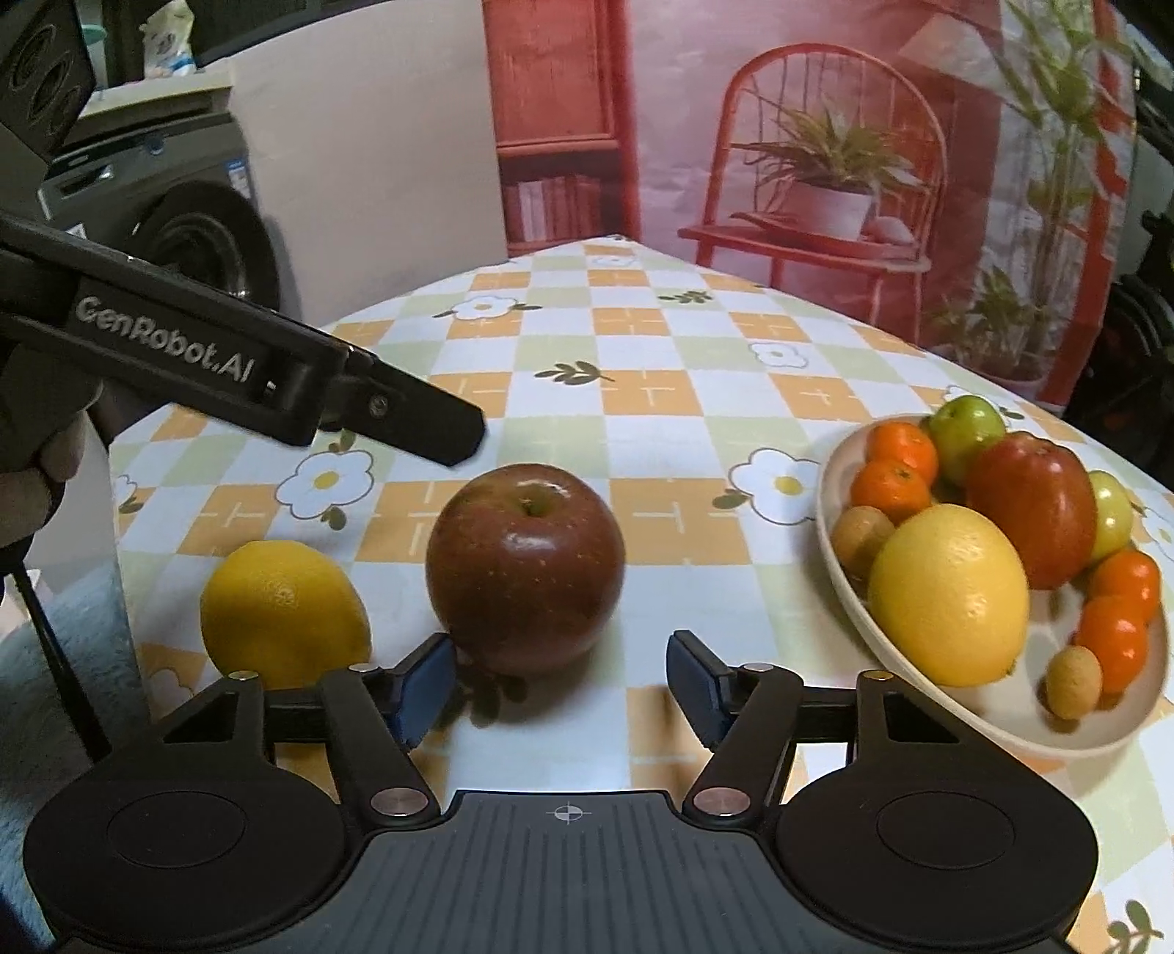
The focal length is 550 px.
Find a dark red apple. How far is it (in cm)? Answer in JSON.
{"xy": [525, 571], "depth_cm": 14.5}
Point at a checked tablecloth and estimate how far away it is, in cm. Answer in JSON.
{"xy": [661, 382], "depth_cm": 32.1}
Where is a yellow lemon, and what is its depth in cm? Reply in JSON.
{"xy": [283, 611], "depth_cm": 14.3}
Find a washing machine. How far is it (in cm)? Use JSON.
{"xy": [199, 221], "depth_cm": 79.5}
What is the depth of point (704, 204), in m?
0.731
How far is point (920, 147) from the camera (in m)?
0.589
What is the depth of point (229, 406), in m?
0.082
